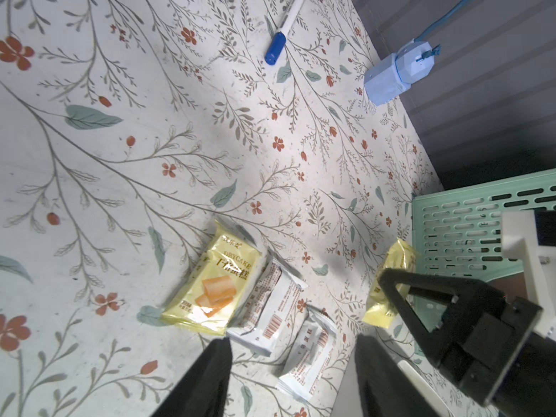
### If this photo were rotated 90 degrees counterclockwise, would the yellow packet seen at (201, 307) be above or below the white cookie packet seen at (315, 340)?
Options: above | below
below

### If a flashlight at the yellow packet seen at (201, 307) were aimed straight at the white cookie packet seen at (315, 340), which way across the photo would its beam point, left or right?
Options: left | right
right

